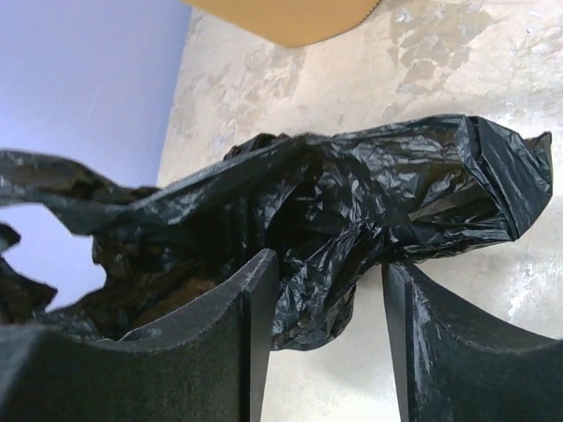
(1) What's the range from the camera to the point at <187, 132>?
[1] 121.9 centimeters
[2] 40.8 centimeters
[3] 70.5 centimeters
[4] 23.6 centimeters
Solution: [3]
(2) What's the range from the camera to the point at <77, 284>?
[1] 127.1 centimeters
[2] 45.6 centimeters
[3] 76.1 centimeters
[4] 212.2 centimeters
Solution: [3]
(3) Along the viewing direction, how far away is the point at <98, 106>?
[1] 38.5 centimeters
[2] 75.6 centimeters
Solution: [2]
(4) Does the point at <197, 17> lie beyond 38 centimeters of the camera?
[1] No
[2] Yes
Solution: [2]
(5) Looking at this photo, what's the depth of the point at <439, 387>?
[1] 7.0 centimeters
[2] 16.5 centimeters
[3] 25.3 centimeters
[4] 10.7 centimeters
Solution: [1]
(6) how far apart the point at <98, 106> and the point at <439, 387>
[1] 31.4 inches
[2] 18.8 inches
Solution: [1]
